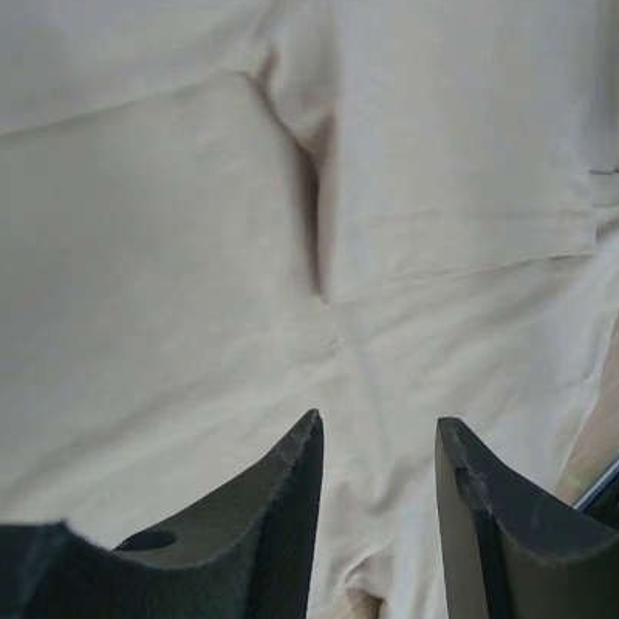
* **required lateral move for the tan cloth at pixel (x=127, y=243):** left
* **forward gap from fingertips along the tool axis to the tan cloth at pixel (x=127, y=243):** 6.1 cm
